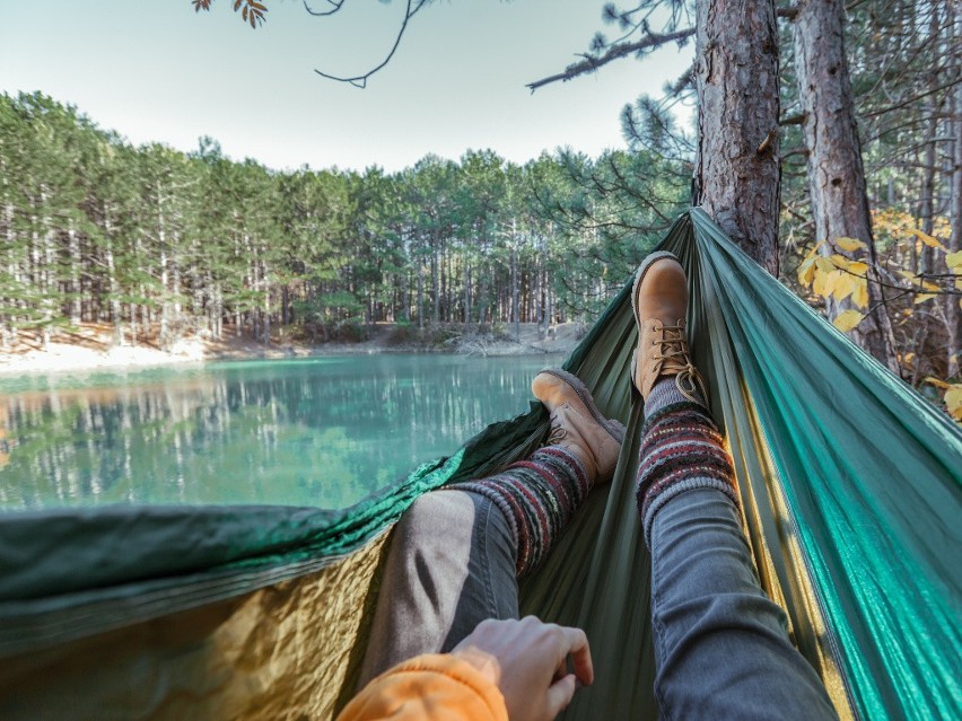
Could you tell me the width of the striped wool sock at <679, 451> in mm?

103 mm

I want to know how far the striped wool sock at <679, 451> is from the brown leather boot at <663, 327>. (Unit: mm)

252 mm

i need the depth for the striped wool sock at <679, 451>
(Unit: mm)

639 mm

